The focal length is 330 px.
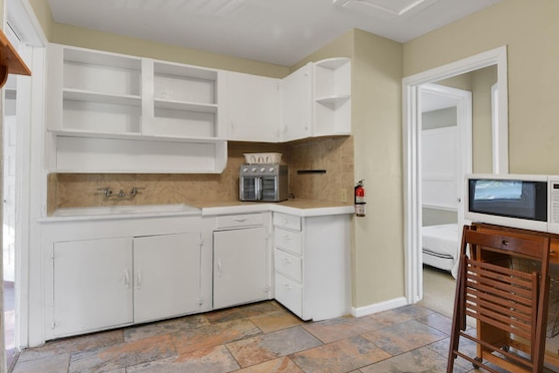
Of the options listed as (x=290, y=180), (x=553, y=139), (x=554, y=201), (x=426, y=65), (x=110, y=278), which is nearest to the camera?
(x=554, y=201)

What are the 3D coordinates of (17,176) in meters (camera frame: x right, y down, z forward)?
(-1.82, -0.07, 2.21)

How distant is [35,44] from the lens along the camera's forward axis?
223 centimetres

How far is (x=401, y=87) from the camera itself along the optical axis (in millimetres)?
3064

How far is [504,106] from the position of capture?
2281 millimetres

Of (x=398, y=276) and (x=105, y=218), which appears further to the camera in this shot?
(x=398, y=276)

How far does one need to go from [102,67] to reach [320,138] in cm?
206

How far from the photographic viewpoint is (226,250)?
9.34ft

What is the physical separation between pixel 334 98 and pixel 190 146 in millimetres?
1472

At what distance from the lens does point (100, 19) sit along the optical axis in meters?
2.59

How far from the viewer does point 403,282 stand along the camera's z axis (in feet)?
10.1

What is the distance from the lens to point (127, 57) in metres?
2.66

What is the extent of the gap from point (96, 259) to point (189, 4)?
6.60 ft

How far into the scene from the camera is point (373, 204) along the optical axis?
288 cm

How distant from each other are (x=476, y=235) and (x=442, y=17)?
1.71 metres

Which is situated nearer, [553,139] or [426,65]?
[553,139]

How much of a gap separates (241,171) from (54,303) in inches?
73.3

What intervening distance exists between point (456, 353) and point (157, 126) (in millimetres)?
2935

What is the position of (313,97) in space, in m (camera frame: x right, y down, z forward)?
(0.30, -0.79, 2.91)

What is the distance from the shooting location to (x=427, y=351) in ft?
7.35

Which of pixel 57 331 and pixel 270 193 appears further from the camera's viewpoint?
pixel 270 193

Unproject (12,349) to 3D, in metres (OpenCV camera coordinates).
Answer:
(-1.83, 1.11, 2.18)

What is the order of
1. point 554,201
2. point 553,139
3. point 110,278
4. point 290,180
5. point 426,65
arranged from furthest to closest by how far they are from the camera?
point 290,180
point 426,65
point 110,278
point 553,139
point 554,201
